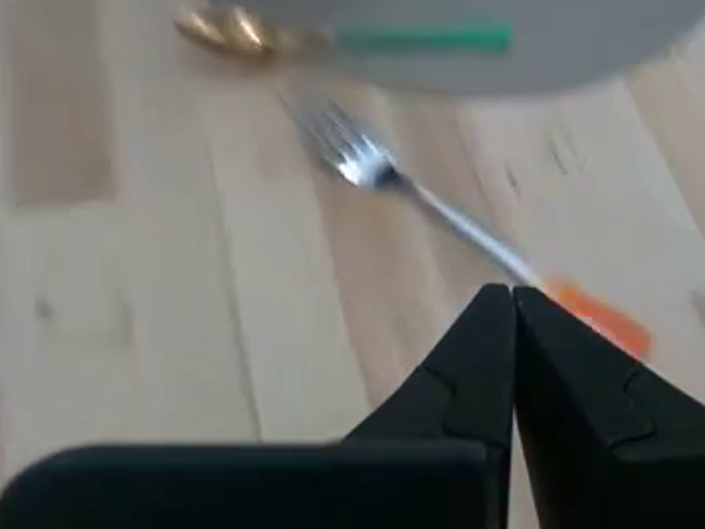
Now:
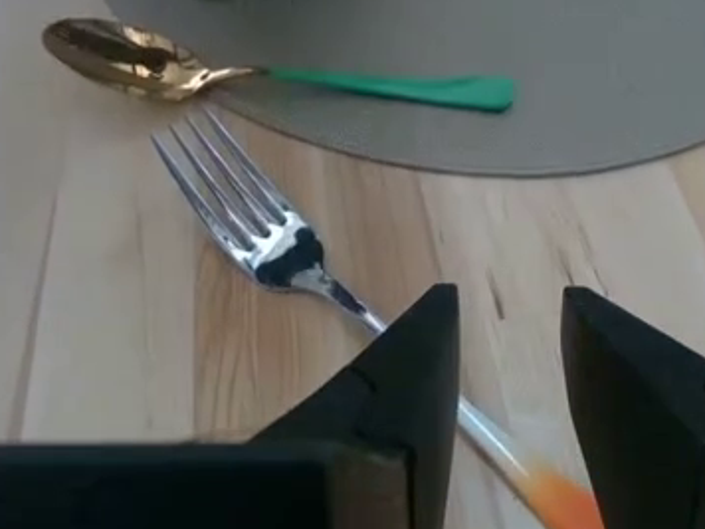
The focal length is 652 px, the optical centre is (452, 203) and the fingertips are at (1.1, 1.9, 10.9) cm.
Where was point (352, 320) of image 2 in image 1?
[420, 202]
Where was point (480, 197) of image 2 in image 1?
[493, 114]
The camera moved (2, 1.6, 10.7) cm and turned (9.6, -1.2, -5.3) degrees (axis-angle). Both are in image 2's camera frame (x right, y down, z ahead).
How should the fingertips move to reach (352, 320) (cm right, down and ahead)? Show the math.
Same point in image 1: (420, 202)
Lens distortion: small
Corrected for the turn = (420, 202) rotated by (-9.6, 1.2, 5.3) degrees = (428, 310)
Parallax in x = 428 - 352 = 76 px
Pixels from centre = 428 - 452 = -24 px
Depth = (focal length * move right - pixels from centre * move ahead) / parallax = (652 * 2 - (-24) * 10.7) / 76 = (1304 - (-256.8)) / 76 = 1560.8 / 76 = 20.5 cm
Right of the camera = (x - centre x) * depth / focal length = (352 - 452) * 20.5 / 652 = -3.1 cm
Down from the camera = (y - centre y) * depth / focal length = (320 - 203) * 20.5 / 652 = 3.7 cm
Offset = (right, down, depth) - fingertips = (-3.1, 3.7, 20.5) - (1.1, 1.9, 10.9) = (-4.2, 1.8, 9.6) cm
Would the fingertips close on that exact spot? no
